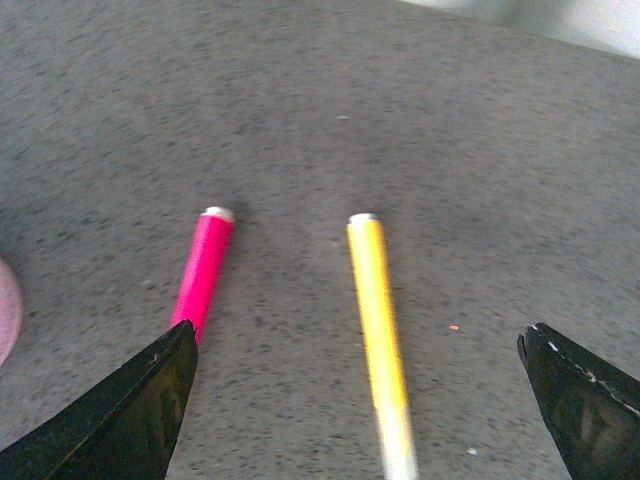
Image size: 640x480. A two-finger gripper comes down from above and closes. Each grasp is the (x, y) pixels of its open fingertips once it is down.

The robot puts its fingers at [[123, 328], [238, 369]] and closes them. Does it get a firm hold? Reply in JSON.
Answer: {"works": false, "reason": "misses"}

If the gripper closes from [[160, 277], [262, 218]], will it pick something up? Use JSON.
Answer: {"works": false, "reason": "slips"}

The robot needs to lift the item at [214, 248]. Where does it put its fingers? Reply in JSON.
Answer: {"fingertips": [[162, 249], [254, 272]]}

